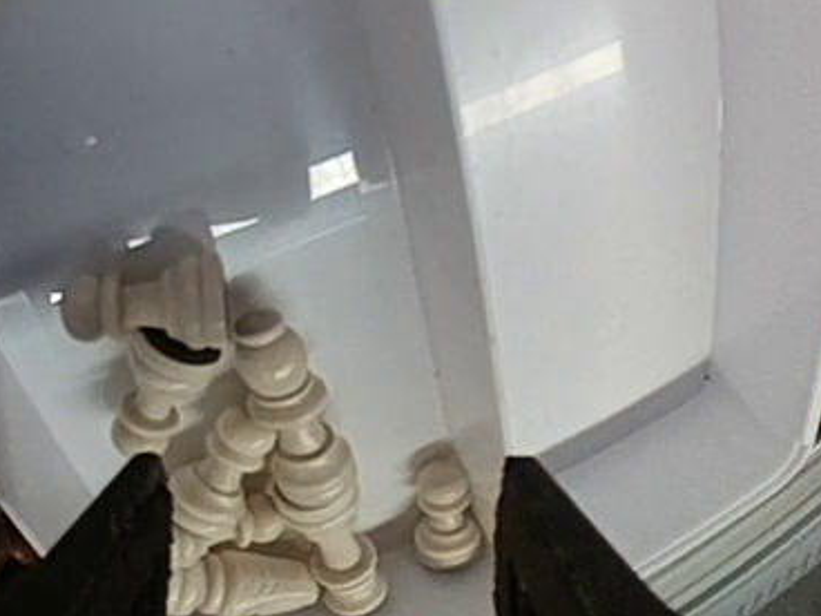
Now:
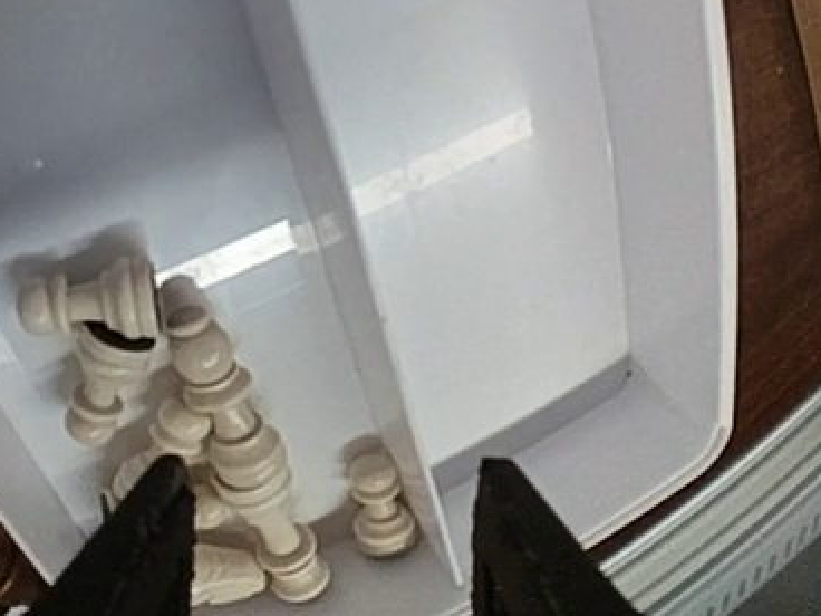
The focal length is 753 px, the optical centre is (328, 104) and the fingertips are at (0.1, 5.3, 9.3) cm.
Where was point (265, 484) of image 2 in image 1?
[332, 503]
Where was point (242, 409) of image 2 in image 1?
[313, 425]
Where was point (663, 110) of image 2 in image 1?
[792, 104]
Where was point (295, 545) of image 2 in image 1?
[355, 560]
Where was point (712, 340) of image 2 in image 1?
[806, 351]
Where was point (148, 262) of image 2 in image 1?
[217, 259]
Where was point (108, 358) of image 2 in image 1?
[166, 371]
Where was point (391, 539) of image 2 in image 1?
[455, 551]
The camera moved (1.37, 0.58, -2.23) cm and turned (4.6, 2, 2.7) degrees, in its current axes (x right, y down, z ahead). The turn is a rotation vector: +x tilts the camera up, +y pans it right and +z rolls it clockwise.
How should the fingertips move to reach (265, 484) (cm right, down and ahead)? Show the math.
In image 1: (332, 503)
Lens distortion: large, but it has little effect on this depth
With the camera's turn undone = (332, 503) rotated by (-4.6, -2, -2.7) degrees = (326, 584)
Disparity in y = 584 - 484 = 100 px
Pixels from centre = 584 - 104 = 480 px
Depth = (focal length * move down - pixels from centre * move ahead) / disparity = (753 * 0.58 - 480 * (-2.23)) / 100 = (436.74 - (-1070.4)) / 100 = 1507.14 / 100 = 15.1 cm
Right of the camera ≈ -1.4 cm
Down from the camera ≈ 8.3 cm
From the fingertips = (right, down, depth) - fingertips = (-1.4, 8.3, 15.1) - (0.1, 5.3, 9.3) = (-1.5, 3.0, 5.8) cm
Would closing now pinch that exact spot? no
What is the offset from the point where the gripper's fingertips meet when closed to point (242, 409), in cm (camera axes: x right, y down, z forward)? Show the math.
In image 1: (313, 425)
Lens distortion: large, but it has little effect on this depth
With the camera's turn undone = (313, 425) rotated by (-4.6, -2, -2.7) degrees = (303, 500)
Disparity in y = 500 - 409 = 91 px
Pixels from centre = 500 - 104 = 396 px
Depth = (focal length * move down - pixels from centre * move ahead) / disparity = (753 * 0.58 - 396 * (-2.23)) / 91 = (436.74 - (-883.08)) / 91 = 1319.82 / 91 = 14.5 cm
Right of the camera ≈ -1.8 cm
Down from the camera ≈ 6.2 cm
From the fingertips = (right, down, depth) - fingertips = (-1.8, 6.2, 14.5) - (0.1, 5.3, 9.3) = (-1.9, 0.9, 5.2) cm
Would closing now pinch that exact spot? no
